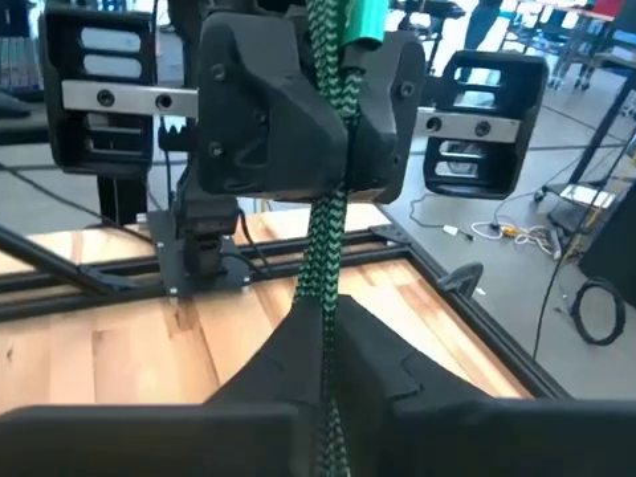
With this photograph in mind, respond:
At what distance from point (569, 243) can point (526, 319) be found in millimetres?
764

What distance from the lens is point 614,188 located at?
9.250 feet

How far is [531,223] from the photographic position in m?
2.965

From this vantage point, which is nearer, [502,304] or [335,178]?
[335,178]

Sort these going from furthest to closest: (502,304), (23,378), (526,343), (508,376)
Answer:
(502,304)
(526,343)
(508,376)
(23,378)

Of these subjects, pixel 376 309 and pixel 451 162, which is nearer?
pixel 451 162

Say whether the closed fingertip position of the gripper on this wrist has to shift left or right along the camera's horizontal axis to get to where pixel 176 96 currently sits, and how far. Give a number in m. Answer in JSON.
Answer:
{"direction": "left", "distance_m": 0.053}

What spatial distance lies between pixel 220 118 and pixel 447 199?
305.5 cm

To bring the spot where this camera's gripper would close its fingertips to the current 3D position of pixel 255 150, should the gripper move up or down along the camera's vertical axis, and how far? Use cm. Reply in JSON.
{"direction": "up", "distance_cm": 4.8}

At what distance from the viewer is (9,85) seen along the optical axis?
34.94 inches

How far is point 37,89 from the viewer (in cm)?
90.0

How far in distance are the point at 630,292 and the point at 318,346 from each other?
9.300ft

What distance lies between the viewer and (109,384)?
0.473 meters

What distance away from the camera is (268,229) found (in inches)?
30.67

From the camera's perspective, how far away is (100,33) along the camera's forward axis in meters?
0.147

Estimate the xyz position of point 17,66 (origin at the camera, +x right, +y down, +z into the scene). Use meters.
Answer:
(-0.728, -0.417, 0.985)

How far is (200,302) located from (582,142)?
466.2cm

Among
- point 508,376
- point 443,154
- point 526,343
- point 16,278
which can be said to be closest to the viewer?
point 443,154

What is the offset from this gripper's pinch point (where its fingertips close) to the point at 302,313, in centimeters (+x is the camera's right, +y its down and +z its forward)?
(-0.6, -0.3, -1.7)

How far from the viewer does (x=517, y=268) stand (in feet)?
8.159

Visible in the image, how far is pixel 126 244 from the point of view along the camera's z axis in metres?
0.675

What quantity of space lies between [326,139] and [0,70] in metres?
1.181

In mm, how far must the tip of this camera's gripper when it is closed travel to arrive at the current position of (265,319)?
510

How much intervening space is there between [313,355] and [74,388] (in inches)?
19.53

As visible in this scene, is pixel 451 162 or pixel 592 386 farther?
pixel 592 386

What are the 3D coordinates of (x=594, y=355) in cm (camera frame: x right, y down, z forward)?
(123.2, 52.6, 200.9)

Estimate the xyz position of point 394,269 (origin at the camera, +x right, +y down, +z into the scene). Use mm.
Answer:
(131, 54, 761)
